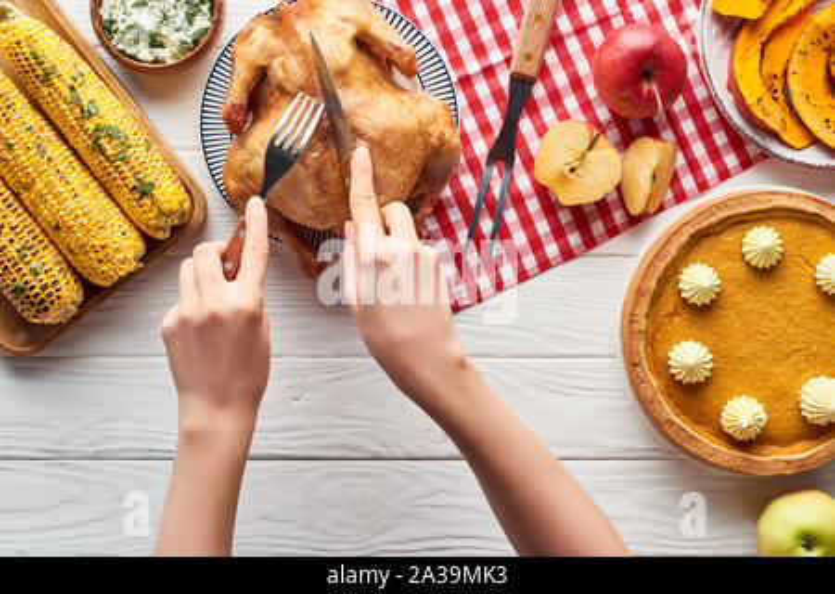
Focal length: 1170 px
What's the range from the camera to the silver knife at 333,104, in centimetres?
Roughly 89.2cm.
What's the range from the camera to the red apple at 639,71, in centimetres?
Roughly 97.7cm.
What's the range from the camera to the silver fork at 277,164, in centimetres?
Roughly 89.4cm.
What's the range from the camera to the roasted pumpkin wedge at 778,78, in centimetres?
Roughly 100.0cm.
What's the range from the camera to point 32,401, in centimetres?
Roughly 104.4cm.
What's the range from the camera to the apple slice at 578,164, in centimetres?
Roughly 100.3cm.
